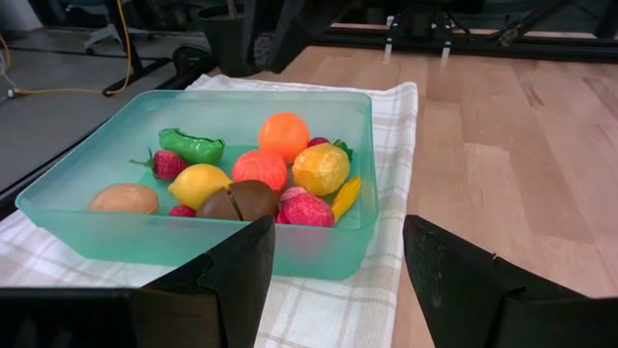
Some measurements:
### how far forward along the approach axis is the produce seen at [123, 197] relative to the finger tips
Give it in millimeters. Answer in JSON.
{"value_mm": 138}

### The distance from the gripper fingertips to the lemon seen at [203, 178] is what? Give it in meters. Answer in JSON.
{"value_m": 0.196}

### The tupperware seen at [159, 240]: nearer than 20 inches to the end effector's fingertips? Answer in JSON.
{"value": true}

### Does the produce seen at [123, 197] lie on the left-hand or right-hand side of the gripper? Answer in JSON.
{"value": "left"}

